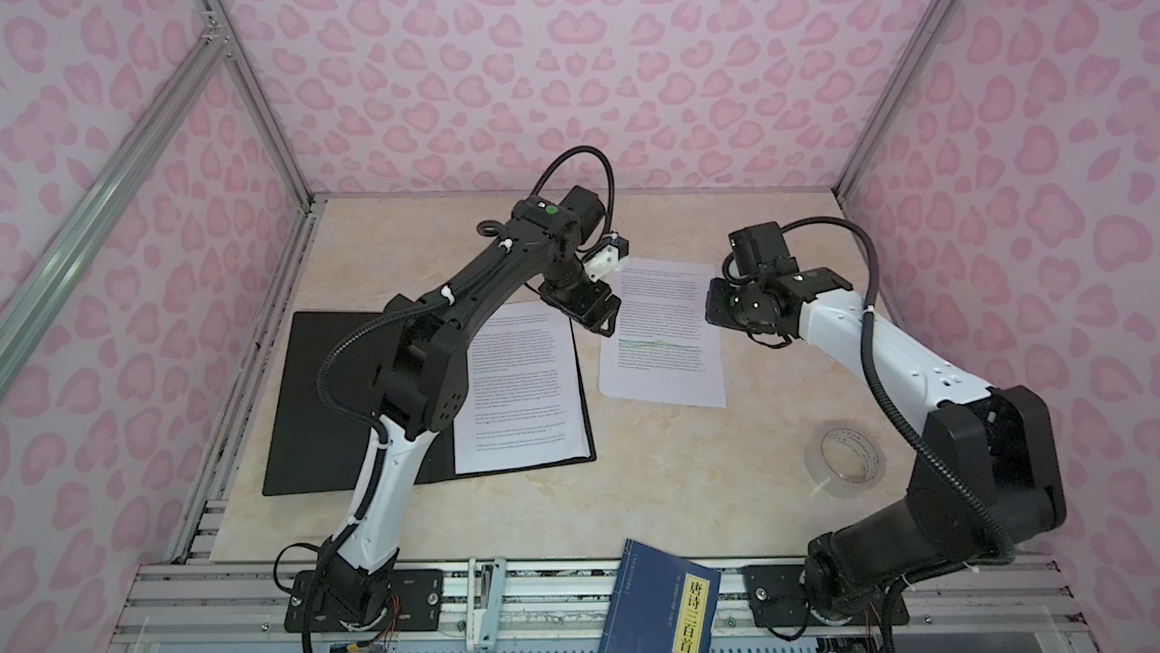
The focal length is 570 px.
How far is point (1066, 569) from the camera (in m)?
0.766
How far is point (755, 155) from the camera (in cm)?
120.1
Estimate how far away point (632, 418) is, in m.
0.909
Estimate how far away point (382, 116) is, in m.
1.104
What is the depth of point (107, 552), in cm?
72.1
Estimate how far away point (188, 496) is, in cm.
87.9
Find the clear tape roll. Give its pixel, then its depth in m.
(833, 466), 0.825 m
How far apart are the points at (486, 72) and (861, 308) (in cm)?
73.8
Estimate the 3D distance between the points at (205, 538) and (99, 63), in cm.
66.4
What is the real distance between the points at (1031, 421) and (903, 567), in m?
0.208
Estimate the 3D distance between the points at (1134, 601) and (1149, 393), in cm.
25.3
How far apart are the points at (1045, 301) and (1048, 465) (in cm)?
46.9
